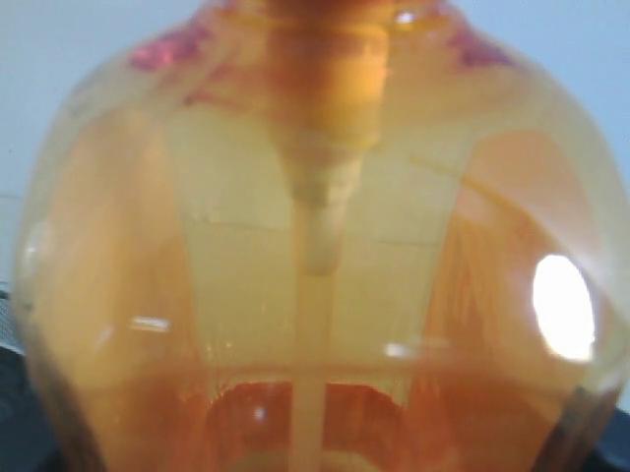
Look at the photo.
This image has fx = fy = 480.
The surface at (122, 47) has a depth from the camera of 36.7 centimetres.
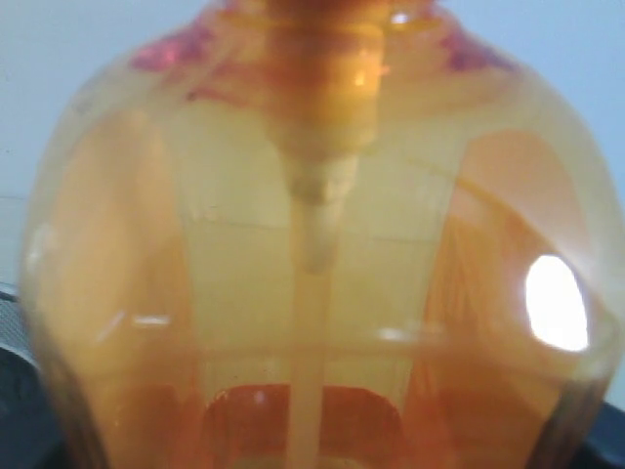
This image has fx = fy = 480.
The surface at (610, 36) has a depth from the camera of 31.2 centimetres.
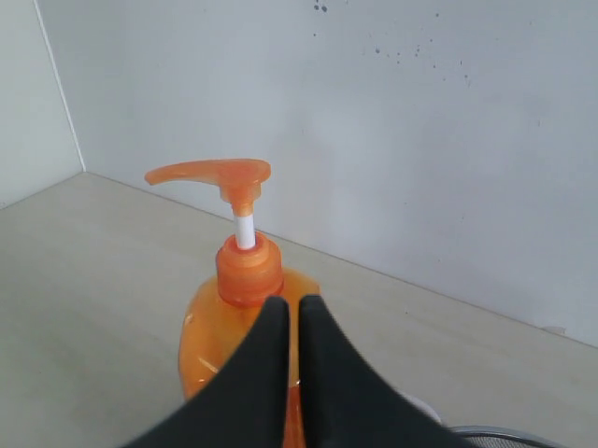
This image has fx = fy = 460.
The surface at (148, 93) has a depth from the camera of 69.0 centimetres.
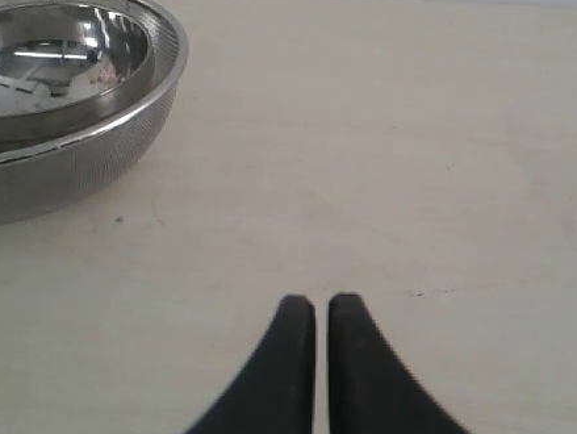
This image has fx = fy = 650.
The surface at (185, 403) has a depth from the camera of 28.8 centimetres.
